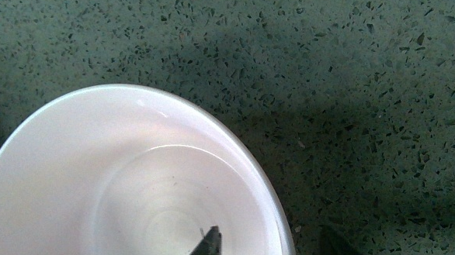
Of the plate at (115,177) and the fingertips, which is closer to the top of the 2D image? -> The plate at (115,177).
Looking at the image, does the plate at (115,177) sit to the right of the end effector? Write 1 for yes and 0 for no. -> 0
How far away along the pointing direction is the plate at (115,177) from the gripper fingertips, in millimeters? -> Roughly 40 millimeters.
